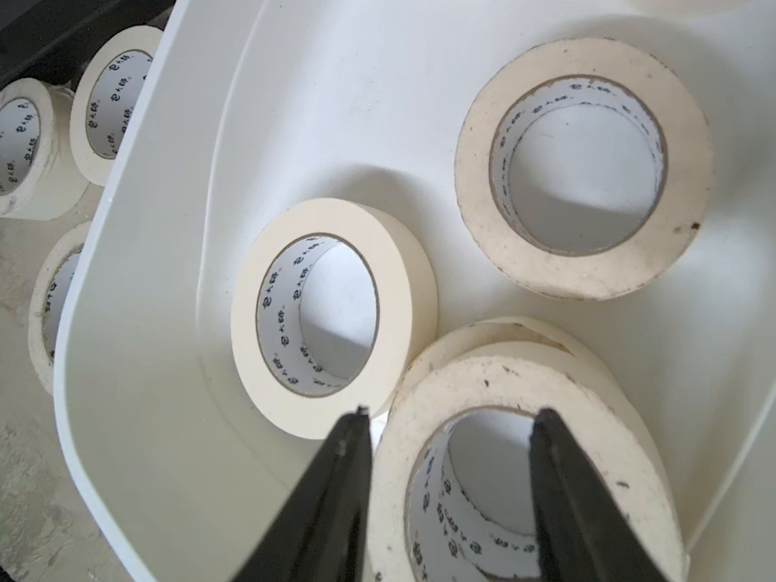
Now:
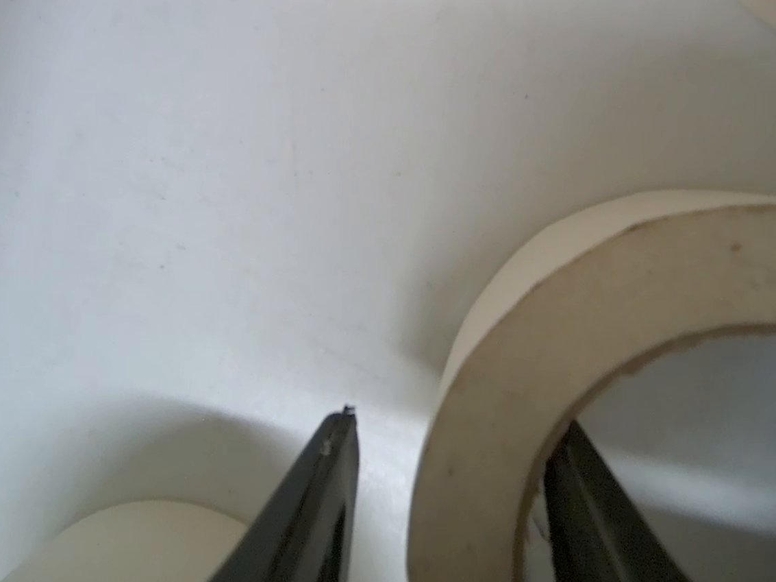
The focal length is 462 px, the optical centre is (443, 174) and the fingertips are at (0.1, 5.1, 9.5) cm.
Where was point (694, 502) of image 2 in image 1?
[581, 197]
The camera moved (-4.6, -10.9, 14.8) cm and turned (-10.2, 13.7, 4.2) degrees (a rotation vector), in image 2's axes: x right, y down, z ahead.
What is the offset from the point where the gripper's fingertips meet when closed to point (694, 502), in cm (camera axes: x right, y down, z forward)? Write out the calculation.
Match in image 1: (581, 197)
Lens distortion: small
Corrected for the turn = (581, 197) rotated by (10.2, -13.7, -4.2) degrees = (465, 109)
Shift in y = 109 - 502 = -393 px
Pixels from centre = 109 - 174 = -65 px
Depth = (focal length * move down - pixels from centre * move ahead) / shift = (462 * (-10.9) - (-65) * 14.8) / (-393) = (-5035.8 - (-962)) / (-393) = -4073.8 / (-393) = 10.4 cm
Right of the camera: about 5.7 cm
Down from the camera: about 6.9 cm
From the fingertips = (right, down, depth) - fingertips = (5.7, 6.9, 10.4) - (0.1, 5.1, 9.5) = (5.6, 1.8, 0.9) cm
Is that point where the fingertips would close? no
